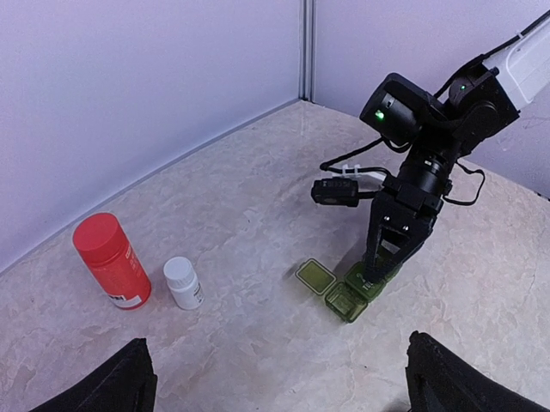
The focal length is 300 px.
### I want to know how far the spot at pixel (25, 318) is from the camera.
Roughly 28.1 cm.

### I want to know how far the spot at pixel (528, 274) is from the camera.
Roughly 31.8 cm.

### I want to know how far the spot at pixel (480, 30) is from the camera.
Roughly 44.0 cm.

### I want to know how far the spot at pixel (151, 103) is from the camera.
Roughly 48.5 cm.

### I want to know how far the spot at pixel (499, 232) is from the camera.
Roughly 38.4 cm.

### I want to know how far the spot at pixel (516, 283) is from the camera.
Roughly 31.1 cm.

### Looking at this photo, what's the depth of the spot at pixel (381, 158)?
Roughly 53.5 cm.

### need distance the spot at pixel (528, 274) to the spot at pixel (516, 283)
Roughly 3.6 cm.

